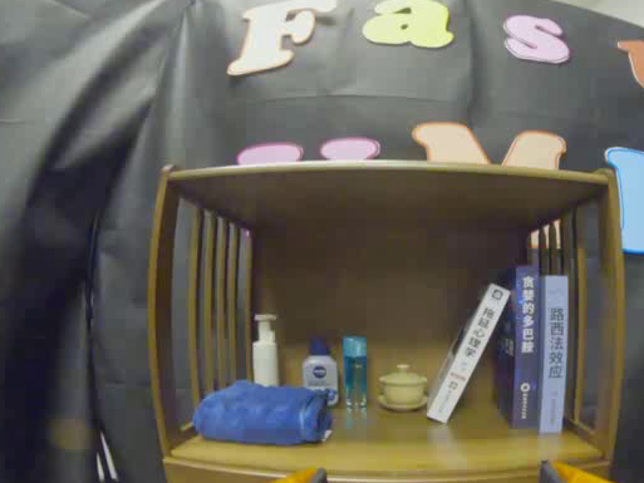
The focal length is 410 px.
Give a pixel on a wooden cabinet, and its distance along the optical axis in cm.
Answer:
(383, 435), 50.0 cm

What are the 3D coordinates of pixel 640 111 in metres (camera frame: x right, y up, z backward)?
(0.788, 0.459, -0.807)

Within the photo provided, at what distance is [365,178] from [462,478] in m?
0.41

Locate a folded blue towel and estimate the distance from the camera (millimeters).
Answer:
(260, 413), 474 millimeters

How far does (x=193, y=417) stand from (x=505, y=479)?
0.40 metres

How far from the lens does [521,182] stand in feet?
1.45

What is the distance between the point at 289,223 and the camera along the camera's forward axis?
75.4 cm

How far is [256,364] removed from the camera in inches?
26.91

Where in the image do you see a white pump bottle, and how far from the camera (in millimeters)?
(265, 351), 684 millimeters

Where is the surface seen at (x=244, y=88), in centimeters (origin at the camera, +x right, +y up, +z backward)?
(-21.5, 43.6, -95.0)

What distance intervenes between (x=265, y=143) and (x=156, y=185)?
270 millimetres

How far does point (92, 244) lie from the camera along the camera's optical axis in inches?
33.20

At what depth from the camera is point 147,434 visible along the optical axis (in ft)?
2.47

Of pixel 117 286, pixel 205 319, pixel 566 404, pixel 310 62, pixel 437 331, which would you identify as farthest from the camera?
pixel 310 62

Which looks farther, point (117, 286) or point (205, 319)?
point (117, 286)

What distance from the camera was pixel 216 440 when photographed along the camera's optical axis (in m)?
0.47

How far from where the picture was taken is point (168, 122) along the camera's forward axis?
3.071 feet

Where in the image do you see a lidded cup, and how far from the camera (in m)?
(403, 387), 0.616 m

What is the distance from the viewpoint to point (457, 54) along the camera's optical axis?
908 millimetres

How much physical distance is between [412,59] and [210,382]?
2.962ft

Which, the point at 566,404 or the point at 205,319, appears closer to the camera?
the point at 566,404
